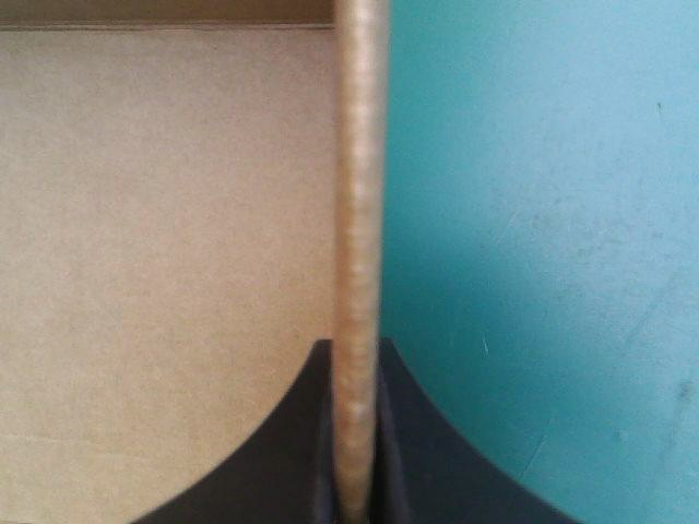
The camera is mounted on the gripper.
(1) Tell me the distance from the camera to point (470,75).
Solution: ~32.6 cm
(2) how far behind point (696,257), depth-wise, is point (425,193)?
Solution: ~6.0 cm
(3) Which is the more faraway one, point (454,372) or point (277,480)?
Solution: point (454,372)
(4) What's the camera depth reading for point (569,428)?
Solution: ~27.7 cm
(5) Point (560,23) closer than 70 cm to the lens?
Solution: yes
(6) Tell me how far it is between point (277,480) and point (560,23).
Solution: ~31.1 cm
(7) need distance point (696,257) to point (425,193)
Solution: ~14.2 cm
(8) Between point (454,372) and point (569,428), what's the distance?
Solution: ~6.3 cm
